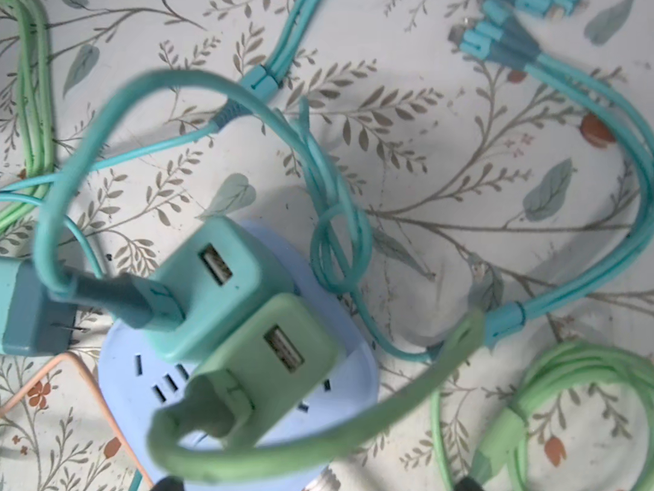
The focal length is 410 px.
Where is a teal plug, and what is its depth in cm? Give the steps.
Location: (223, 273)
Opposite edges: (175, 251), (234, 328)
Size in the image = sqrt((234 - 175)**2 + (328 - 251)**2) = 97 px
True size ~ 2.8 cm
Distance from the camera = focal length * true size / size in the image = 410 * 2.8 / 97 = 11.8 cm
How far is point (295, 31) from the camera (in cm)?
20.8
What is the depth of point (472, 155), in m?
0.189
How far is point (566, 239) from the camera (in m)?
0.177
